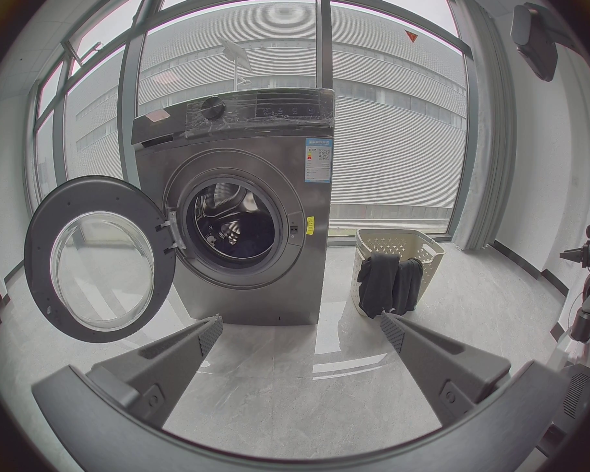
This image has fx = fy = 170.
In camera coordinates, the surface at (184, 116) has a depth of 12.8in.
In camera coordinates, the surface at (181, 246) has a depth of 19.8in.
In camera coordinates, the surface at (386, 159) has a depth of 44.5in.
